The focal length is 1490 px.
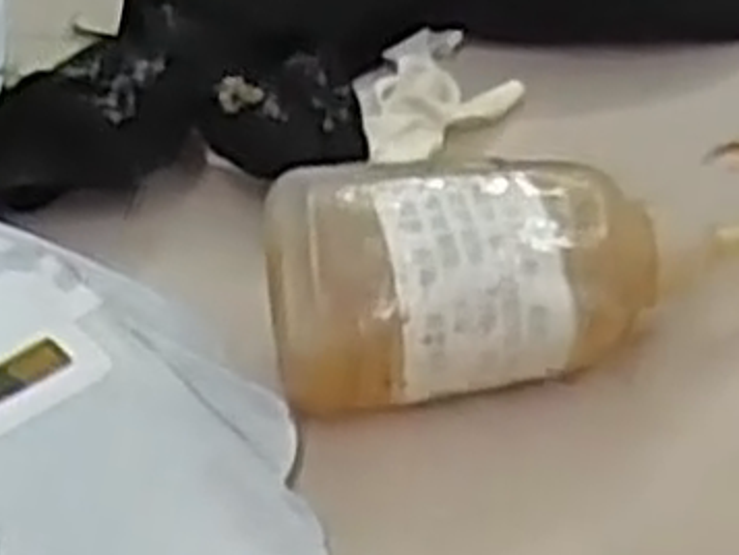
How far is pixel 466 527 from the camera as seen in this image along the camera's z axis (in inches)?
15.01

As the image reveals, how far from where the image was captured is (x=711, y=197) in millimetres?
479

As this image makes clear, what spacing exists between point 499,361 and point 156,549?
0.10 m

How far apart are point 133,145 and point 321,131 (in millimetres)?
59

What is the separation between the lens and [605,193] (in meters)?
0.40

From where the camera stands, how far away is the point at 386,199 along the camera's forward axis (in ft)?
1.25

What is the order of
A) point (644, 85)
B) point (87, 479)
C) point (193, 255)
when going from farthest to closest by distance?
point (644, 85)
point (193, 255)
point (87, 479)

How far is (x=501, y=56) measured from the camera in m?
0.55

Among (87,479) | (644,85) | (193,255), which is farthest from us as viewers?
(644,85)

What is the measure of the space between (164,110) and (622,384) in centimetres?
16.4

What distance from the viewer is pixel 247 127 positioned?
0.47 meters

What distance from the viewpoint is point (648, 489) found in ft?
1.28

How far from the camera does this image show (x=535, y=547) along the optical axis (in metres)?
0.38

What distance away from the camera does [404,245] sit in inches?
14.78

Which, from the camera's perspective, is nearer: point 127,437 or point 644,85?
point 127,437

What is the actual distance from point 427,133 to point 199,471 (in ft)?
0.52

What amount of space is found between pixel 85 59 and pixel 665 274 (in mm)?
197

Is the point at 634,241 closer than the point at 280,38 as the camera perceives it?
Yes

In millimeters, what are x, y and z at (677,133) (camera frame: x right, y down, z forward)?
(104, -48, 499)

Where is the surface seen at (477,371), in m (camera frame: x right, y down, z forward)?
(0.028, 0.024, 0.390)

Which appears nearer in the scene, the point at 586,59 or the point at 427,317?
the point at 427,317

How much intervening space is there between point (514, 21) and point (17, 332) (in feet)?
0.75

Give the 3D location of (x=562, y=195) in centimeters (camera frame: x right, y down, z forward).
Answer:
(5.1, -2.2, 39.6)
